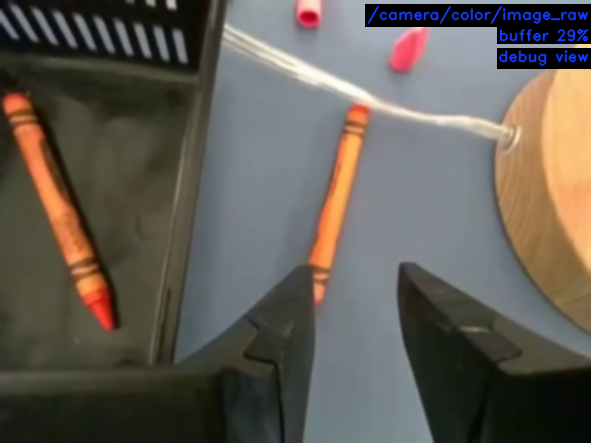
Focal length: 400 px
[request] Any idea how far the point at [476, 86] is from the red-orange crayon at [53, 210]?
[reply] 7.2 inches
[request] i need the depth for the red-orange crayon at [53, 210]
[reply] 5.7 inches
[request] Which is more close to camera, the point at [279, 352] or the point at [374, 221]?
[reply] the point at [279, 352]
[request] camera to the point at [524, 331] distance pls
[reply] 2.6 inches
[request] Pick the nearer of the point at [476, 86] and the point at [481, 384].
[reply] the point at [481, 384]
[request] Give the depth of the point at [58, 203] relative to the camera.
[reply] 5.7 inches
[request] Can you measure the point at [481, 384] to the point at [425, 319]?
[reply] 0.9 inches
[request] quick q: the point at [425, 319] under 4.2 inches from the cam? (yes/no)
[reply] yes
